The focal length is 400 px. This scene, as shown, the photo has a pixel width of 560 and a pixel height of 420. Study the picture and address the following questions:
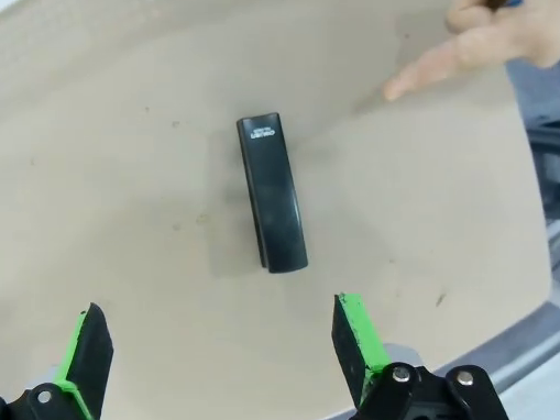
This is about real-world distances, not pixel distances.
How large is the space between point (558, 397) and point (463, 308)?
4.865ft

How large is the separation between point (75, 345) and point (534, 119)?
1.651 metres

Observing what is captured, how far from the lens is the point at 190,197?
0.308 metres

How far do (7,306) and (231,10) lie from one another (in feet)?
1.072

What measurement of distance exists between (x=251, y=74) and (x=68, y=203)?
18.2 centimetres

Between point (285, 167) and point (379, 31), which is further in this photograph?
point (379, 31)

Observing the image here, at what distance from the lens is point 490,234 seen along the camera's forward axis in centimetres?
34.4

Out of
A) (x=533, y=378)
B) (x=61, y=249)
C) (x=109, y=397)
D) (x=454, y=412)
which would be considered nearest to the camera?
(x=454, y=412)

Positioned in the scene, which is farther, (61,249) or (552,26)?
(61,249)

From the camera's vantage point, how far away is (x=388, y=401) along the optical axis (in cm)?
8.9

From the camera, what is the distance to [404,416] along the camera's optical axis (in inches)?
3.39

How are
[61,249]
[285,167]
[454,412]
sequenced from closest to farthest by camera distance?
[454,412], [285,167], [61,249]

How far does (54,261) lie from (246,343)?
0.181 meters

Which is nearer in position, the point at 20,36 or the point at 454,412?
the point at 454,412

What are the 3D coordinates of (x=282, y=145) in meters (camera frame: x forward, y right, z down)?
(0.271, 0.002, -0.044)

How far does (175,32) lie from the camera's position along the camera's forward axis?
28.9 cm

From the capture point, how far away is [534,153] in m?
1.220

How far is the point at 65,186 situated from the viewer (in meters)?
0.294

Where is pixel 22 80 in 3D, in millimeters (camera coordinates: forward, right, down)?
(277, -216, -111)

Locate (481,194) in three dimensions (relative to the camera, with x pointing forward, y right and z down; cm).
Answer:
(33.8, 18.6, -1.5)

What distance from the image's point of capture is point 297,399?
0.344 meters

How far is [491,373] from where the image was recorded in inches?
56.73

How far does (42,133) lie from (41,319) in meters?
0.165
